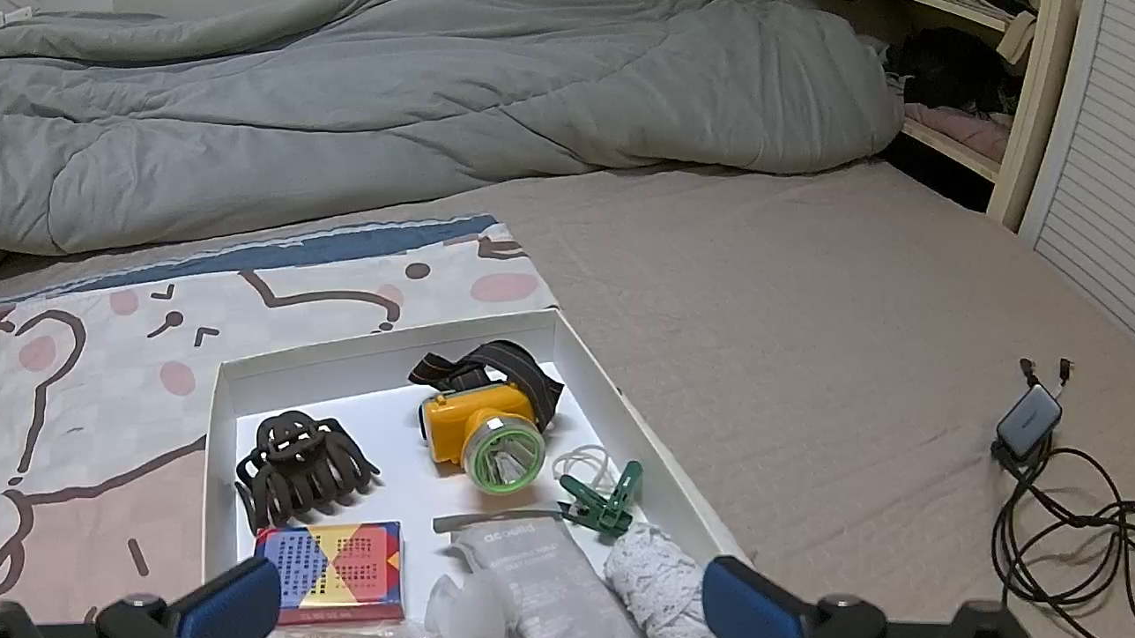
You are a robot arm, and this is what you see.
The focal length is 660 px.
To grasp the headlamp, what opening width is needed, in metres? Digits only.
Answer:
0.092
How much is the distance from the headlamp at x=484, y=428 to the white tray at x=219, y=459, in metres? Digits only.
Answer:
0.175
